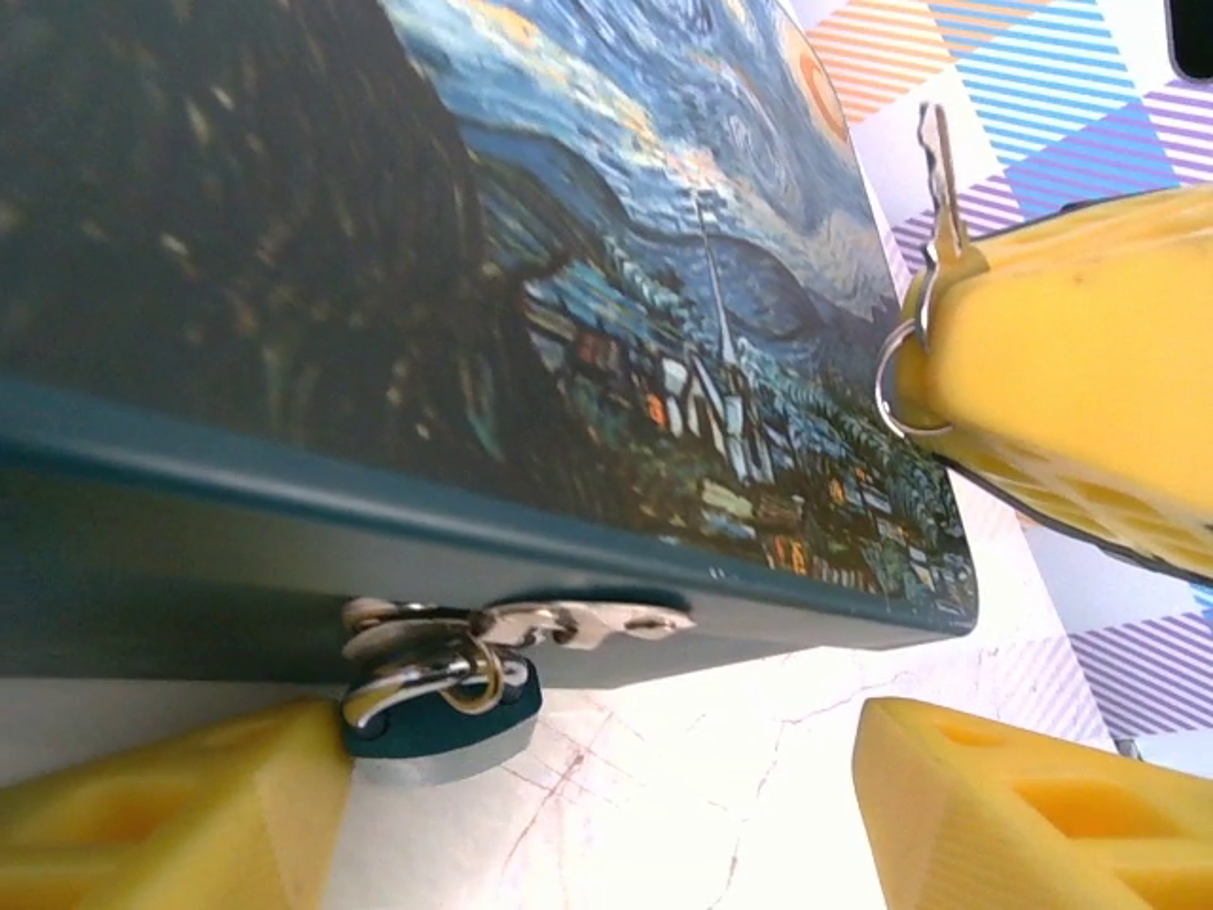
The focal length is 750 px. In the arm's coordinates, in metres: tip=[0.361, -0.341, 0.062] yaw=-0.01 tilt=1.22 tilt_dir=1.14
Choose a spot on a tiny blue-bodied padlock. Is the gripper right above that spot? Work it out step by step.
Tiny blue-bodied padlock: pixel (440, 711)
Spot straight below the gripper: (406, 780)
Gap right in the picture ≈ -0.019 m (as if seen from straight overhead; perspective puts the point's pixel right of the landing spot)
Gap up in the picture ≈ 0.001 m
Picture right, in the arm's axes = (cos(yaw), sin(yaw)) = (cos(-0.01), sin(-0.01)) = (1.000, -0.010)
Picture up, in the arm's axes = (-sin(yaw), cos(yaw)) = (0.010, 1.000)
Move = gap right × picture right + gap up × picture up = -0.019 × (1.000, -0.010) + 0.001 × (0.010, 1.000) = (-0.019, 0.001) m
Goal = tip + move = (0.361, -0.341) + (-0.019, 0.001) = (0.342, -0.340) m
Distance to move = √((-0.019)² + 0.001²) = 0.019 m
Lined up (within 0.02 m)? 0.019 < 0.02, so yes
